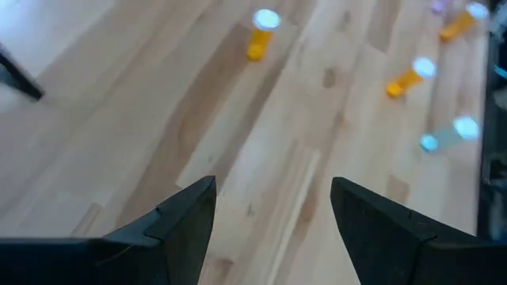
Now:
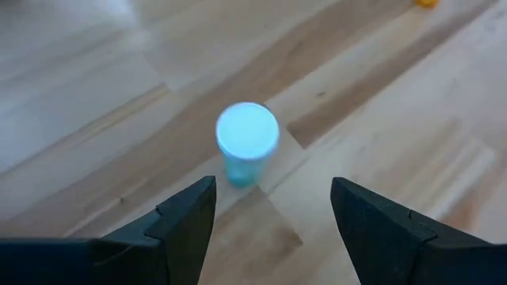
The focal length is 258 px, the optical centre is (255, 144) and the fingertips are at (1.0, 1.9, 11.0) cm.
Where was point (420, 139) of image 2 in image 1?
[278, 163]
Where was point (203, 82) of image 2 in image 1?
[124, 188]
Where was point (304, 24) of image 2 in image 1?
[181, 103]
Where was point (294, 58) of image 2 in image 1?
[184, 136]
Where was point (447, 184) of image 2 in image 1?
[299, 188]
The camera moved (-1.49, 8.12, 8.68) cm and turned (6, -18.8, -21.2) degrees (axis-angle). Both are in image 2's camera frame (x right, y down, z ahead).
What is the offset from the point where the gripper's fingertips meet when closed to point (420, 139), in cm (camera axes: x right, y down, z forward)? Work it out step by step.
Match in image 1: (278, 163)
Lens distortion: small
Corrected for the turn = (278, 163) rotated by (-6, 18.8, 21.2) degrees = (353, 217)
Parallax in y = 217 − 139 = 78 px
Pixels from centre = 217 − 144 = 73 px
Depth = (focal length × move down − pixels from centre × move ahead) ÷ parallax = (258 × 8.12 − 73 × 8.68) ÷ 78 = (2094.96 − 633.64) ÷ 78 = 1461.32 ÷ 78 = 18.7 cm
Right of the camera = (x − centre x) × depth ÷ focal length = (420 − 255) × 18.7 ÷ 258 = 12.0 cm
Down from the camera = (y − centre y) × depth ÷ focal length = (139 − 144) × 18.7 ÷ 258 = -0.4 cm
Offset = (right, down, depth) − fingertips = (12.0, -0.4, 18.7) − (1.0, 1.9, 11.0) = (11.0, -2.3, 7.7) cm
Between the fingers? no
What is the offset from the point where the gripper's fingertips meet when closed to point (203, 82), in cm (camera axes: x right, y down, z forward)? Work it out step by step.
Match in image 1: (124, 188)
Lens distortion: small
Corrected for the turn = (124, 188) rotated by (-6, 18.8, 21.2) degrees = (205, 178)
Parallax in y = 178 − 82 = 96 px
Pixels from centre = 178 − 144 = 34 px
Depth = (focal length × move down − pixels from centre × move ahead) ÷ parallax = (258 × 8.12 − 34 × 8.68) ÷ 96 = (2094.96 − 295.12) ÷ 96 = 1799.84 ÷ 96 = 18.7 cm
Right of the camera = (x − centre x) × depth ÷ focal length = (203 − 255) × 18.7 ÷ 258 = -3.8 cm
Down from the camera = (y − centre y) × depth ÷ focal length = (82 − 144) × 18.7 ÷ 258 = -4.5 cm
Offset = (right, down, depth) − fingertips = (-3.8, -4.5, 18.7) − (1.0, 1.9, 11.0) = (-4.8, -6.4, 7.7) cm
Between the fingers? no
